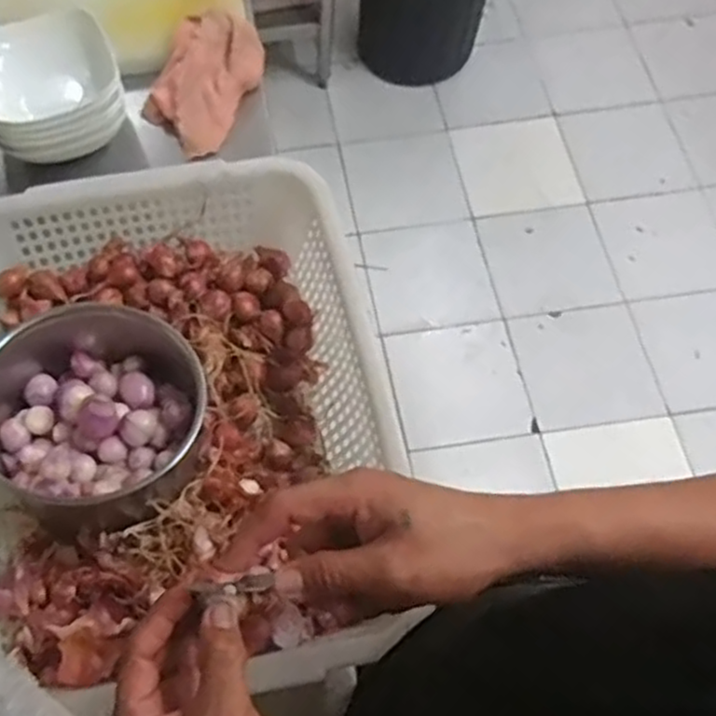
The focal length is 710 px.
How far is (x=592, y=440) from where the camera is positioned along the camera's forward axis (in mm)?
1593

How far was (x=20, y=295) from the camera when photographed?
0.634 meters

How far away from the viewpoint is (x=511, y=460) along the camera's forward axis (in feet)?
5.225

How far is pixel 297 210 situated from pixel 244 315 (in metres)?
0.108

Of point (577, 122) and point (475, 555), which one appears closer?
point (475, 555)

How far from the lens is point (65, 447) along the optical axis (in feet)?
1.799

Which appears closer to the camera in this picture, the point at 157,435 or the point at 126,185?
the point at 157,435

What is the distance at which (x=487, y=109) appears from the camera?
2077mm

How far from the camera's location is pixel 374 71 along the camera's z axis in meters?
2.052

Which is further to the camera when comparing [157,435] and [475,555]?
[157,435]

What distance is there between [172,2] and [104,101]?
0.661 ft

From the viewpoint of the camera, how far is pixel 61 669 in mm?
468

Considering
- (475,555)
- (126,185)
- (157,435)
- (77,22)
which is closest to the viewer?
(475,555)

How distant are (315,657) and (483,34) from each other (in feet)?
6.638

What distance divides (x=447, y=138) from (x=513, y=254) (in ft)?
1.354

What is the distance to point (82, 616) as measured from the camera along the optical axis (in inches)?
19.53

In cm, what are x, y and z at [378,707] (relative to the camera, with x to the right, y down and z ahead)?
(1.3, 21.3, 42.3)

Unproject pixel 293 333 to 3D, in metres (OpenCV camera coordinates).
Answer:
(-0.060, -0.022, 0.650)

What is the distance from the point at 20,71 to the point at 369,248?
1125mm

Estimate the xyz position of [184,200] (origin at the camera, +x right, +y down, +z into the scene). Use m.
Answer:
(-0.158, -0.141, 0.643)

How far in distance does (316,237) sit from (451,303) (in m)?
1.158

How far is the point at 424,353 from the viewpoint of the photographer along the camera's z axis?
1.688 meters

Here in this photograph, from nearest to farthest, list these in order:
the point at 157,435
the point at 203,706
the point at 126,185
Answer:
the point at 203,706
the point at 157,435
the point at 126,185
